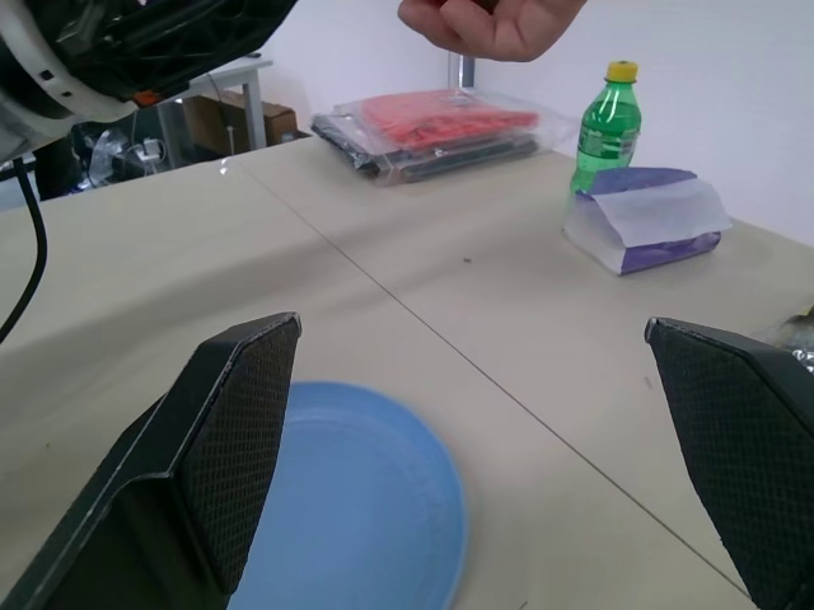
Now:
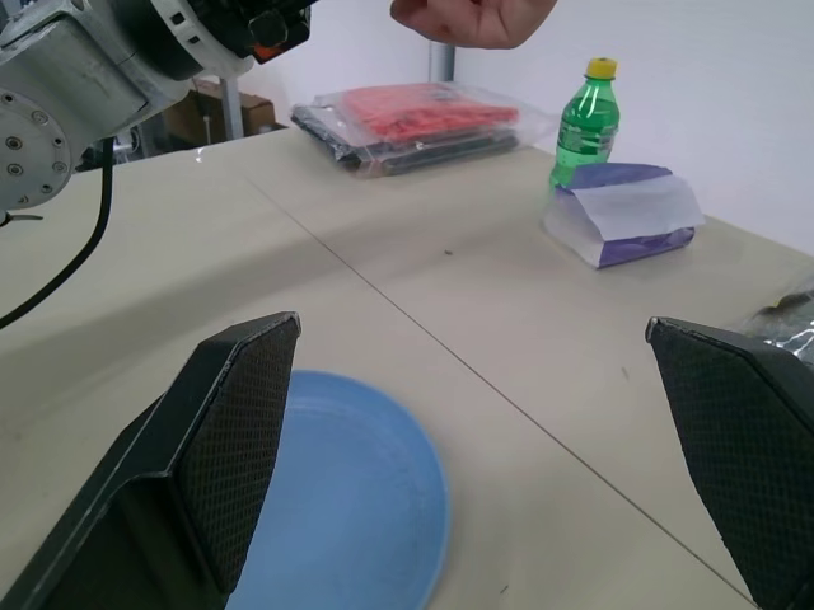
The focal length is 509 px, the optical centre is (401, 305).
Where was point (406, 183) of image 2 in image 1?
[424, 190]
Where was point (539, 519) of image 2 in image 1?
[558, 532]
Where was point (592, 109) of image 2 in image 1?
[612, 113]
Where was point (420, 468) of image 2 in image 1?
[436, 478]
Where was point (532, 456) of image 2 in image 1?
[550, 468]
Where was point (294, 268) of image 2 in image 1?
[312, 276]
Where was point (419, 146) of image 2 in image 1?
[438, 153]
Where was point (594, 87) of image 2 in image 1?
[615, 90]
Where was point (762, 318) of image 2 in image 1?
[791, 327]
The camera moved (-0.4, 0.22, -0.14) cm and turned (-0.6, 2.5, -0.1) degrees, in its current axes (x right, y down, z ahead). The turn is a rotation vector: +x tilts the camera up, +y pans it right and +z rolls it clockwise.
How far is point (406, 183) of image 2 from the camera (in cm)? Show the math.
Match in image 1: (424, 190)
Lens distortion: small
With the camera's turn undone = (424, 190) rotated by (0.6, -2.5, 0.1) degrees = (402, 185)
Disparity in x = 402 - 406 = -4 px, too small to triangulate
Estimated depth ≈ 67.0 cm
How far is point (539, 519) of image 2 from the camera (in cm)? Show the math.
Match in image 1: (558, 532)
Lens distortion: small
With the camera's turn undone = (558, 532) rotated by (0.6, -2.5, 0.1) degrees = (533, 523)
Disparity in x = 533 - 539 = -6 px, too small to triangulate
Estimated depth ≈ 29.5 cm
